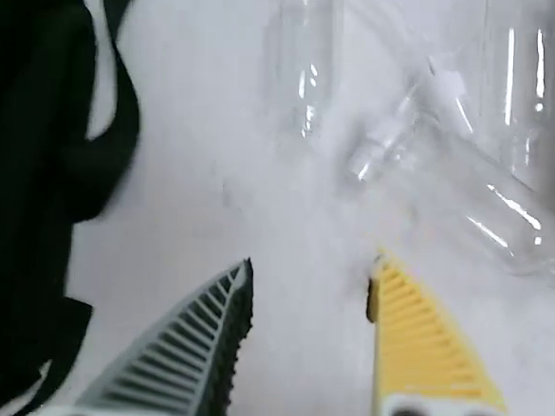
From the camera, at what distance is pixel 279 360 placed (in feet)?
0.877

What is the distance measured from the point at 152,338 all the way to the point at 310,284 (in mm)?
183

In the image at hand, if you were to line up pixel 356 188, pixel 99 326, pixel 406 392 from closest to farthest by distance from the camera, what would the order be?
pixel 406 392 → pixel 356 188 → pixel 99 326

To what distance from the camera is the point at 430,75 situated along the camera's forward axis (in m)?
0.272

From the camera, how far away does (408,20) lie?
286mm

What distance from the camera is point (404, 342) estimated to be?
0.305 feet

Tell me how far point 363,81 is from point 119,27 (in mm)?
225

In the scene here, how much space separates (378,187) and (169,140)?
16.5cm

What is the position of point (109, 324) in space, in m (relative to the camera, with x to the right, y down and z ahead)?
(-0.122, 0.085, 0.316)

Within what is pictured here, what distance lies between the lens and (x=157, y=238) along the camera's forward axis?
0.317 m

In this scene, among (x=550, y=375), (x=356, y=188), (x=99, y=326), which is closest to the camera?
(x=550, y=375)

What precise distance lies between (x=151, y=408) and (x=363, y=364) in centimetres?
19.4

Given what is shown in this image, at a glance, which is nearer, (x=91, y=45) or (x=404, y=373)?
(x=404, y=373)

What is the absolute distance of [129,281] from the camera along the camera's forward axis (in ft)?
1.041

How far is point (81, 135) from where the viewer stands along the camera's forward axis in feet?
1.138

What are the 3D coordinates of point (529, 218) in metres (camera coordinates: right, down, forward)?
(0.139, 0.006, 0.235)

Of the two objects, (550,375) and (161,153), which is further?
(161,153)

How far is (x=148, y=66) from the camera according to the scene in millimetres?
359

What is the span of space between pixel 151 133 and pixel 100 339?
0.160 m

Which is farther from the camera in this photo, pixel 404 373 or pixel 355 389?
pixel 355 389

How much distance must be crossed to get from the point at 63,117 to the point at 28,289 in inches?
5.18

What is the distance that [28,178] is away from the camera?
317 millimetres

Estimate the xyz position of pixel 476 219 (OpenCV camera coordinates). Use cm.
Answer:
(11.4, 0.7, 24.4)
